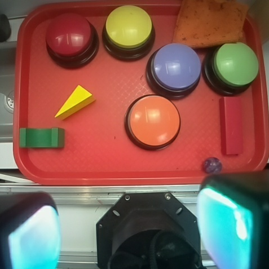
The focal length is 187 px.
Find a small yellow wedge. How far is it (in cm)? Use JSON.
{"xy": [74, 103], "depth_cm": 27.0}
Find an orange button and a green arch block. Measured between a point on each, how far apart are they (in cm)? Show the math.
Orange button: pixel (153, 120), depth ≈ 26.4 cm
Green arch block: pixel (41, 137), depth ≈ 27.8 cm
Difference across the image ≈ 16.8 cm
Depth difference = 27.8 - 26.4 = 1.4 cm
Total distance = √(difference across the image² + depth difference²) = √(16.8² + 1.4²) = 16.9 cm
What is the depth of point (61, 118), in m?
0.284
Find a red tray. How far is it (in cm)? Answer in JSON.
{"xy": [99, 164], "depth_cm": 29.0}
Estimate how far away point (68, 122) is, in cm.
29.3
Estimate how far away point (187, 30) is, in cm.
29.1
